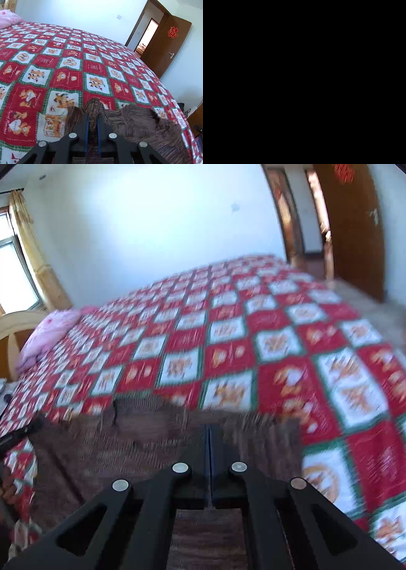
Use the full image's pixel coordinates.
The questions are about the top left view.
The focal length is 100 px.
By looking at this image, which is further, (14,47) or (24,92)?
(14,47)

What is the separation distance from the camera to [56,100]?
21.0 cm

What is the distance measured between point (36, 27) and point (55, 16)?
3.771 feet

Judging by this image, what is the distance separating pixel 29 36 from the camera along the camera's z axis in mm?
458

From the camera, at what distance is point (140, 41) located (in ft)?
12.747

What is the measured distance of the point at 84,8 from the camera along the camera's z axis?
5.004 feet

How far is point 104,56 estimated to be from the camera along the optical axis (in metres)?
0.554

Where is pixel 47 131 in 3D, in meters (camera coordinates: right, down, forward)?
(-0.098, 0.091, 0.144)

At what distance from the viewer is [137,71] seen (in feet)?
2.058

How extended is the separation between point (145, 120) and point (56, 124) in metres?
0.252

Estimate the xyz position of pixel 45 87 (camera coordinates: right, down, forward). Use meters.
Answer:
(-0.144, 0.013, 0.227)

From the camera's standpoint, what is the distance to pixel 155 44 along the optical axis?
7.387ft

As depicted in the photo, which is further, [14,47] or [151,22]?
[151,22]

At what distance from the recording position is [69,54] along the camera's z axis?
0.414 meters

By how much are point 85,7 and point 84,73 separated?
1.880 meters

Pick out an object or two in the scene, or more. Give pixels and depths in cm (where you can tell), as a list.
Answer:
- wooden cabinet (202, 118)
- brown striped knit garment (136, 127): 23.2 cm
- brown door (165, 46): 196.0 cm

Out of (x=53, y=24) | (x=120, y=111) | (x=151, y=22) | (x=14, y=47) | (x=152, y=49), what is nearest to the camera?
(x=120, y=111)

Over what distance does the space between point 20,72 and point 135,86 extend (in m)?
0.447
